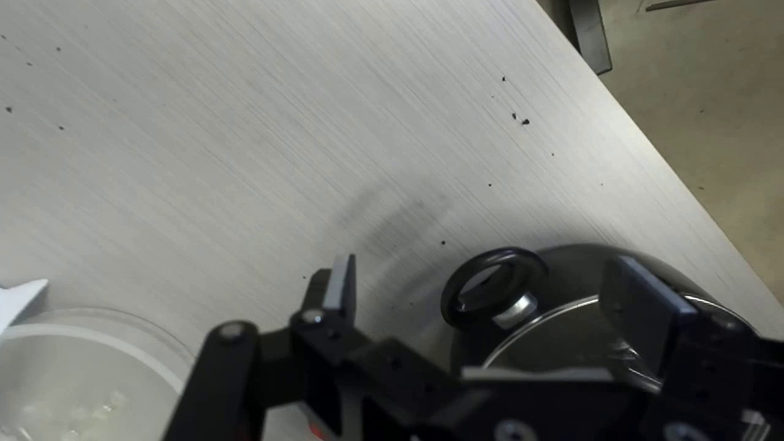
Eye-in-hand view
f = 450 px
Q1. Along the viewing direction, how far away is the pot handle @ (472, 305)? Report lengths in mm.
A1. About 323 millimetres.

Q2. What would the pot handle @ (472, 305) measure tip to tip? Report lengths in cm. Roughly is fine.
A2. About 8 centimetres.

